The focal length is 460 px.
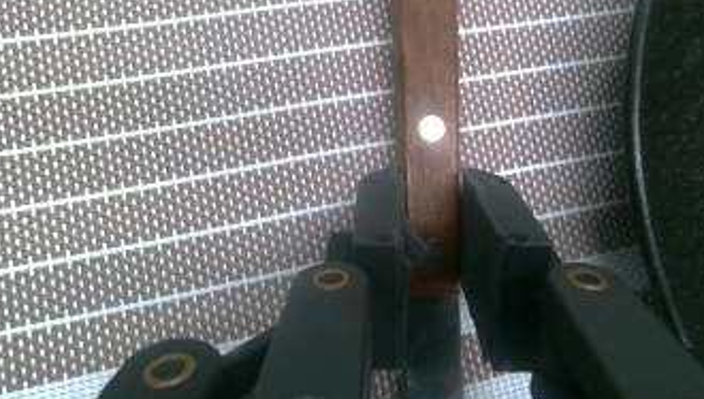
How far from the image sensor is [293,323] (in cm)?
6.3

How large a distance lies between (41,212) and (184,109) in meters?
0.038

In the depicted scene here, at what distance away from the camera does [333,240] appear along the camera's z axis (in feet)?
0.286

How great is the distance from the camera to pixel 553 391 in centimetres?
6.9

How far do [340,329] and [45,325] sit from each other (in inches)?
3.04

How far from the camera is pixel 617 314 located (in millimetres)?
60

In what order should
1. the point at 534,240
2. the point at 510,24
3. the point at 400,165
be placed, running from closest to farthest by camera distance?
the point at 534,240, the point at 400,165, the point at 510,24

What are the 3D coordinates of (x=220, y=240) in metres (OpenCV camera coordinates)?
(-0.030, 0.009, 0.108)

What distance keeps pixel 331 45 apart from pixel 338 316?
0.077 meters

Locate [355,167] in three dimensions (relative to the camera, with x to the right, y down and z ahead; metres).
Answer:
(0.001, -0.008, 0.113)

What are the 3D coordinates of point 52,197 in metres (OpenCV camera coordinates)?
(-0.066, 0.000, 0.107)

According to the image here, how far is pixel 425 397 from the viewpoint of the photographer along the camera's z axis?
9.1 centimetres

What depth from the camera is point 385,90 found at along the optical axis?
0.382 ft

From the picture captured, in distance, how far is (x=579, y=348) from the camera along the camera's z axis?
0.058 meters

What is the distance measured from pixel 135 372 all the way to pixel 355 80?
82 mm

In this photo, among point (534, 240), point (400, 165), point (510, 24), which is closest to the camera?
point (534, 240)

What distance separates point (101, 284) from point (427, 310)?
0.072 meters

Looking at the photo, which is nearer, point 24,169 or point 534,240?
point 534,240

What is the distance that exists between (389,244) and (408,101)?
0.036 meters

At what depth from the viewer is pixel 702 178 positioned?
0.102 meters

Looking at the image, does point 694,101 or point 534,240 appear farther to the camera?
point 694,101

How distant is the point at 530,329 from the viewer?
76mm

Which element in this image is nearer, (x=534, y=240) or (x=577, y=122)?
(x=534, y=240)
